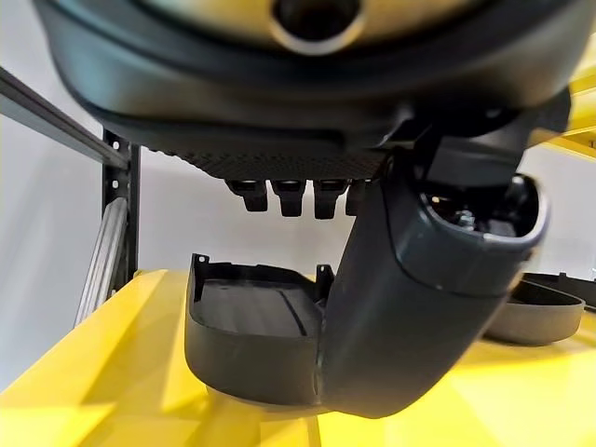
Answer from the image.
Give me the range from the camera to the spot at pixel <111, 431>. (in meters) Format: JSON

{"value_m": 0.117}

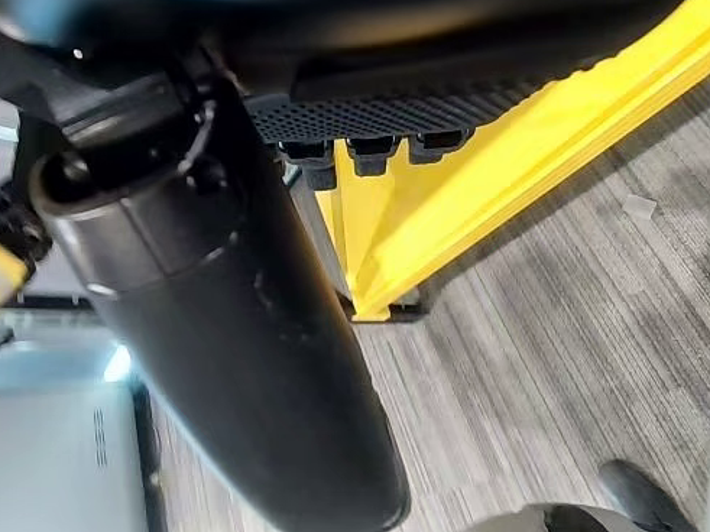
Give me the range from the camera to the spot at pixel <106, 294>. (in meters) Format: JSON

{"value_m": 0.066}

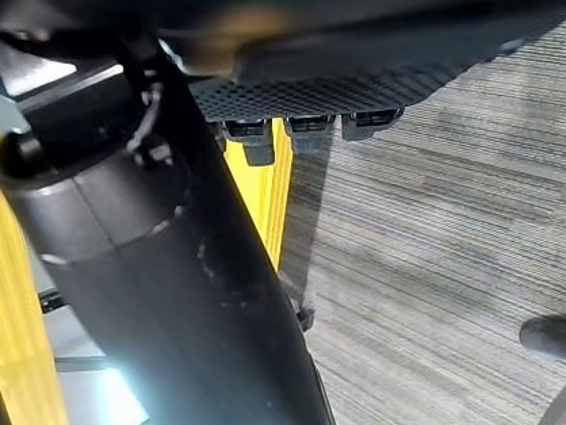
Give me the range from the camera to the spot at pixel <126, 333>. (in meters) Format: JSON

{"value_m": 0.074}

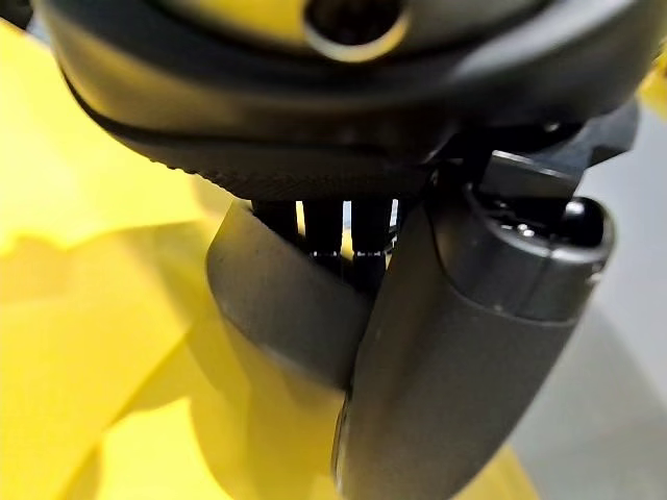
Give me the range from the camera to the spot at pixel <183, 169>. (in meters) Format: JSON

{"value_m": 0.064}

